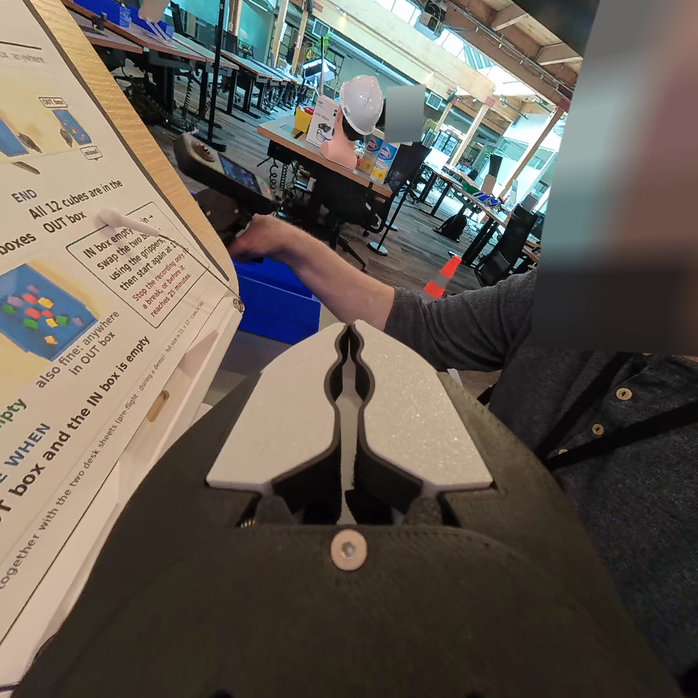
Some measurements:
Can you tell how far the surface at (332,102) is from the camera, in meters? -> 1.602 meters
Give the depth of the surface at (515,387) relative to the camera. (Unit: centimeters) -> 42.2 centimeters
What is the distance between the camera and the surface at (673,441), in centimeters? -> 25.6 centimeters
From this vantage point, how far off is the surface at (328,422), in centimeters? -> 7.7 centimeters
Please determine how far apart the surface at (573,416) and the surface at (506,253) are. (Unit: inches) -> 103.0 inches
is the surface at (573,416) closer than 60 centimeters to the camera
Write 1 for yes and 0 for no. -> 1
